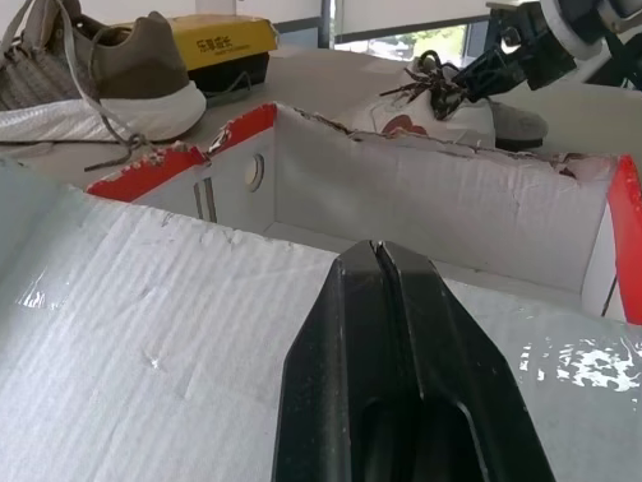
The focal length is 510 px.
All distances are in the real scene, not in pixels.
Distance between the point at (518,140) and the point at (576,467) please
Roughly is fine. ~370 millimeters
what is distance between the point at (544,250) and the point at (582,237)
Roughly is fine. ~19 millimeters
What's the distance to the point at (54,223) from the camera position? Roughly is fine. ~160 millimeters
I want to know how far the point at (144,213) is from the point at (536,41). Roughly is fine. ~310 millimeters
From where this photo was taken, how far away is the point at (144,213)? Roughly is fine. ~151 millimeters
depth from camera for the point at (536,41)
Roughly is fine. ~344 millimeters
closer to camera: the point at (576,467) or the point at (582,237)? the point at (576,467)
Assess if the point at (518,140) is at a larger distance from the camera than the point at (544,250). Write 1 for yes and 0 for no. 1
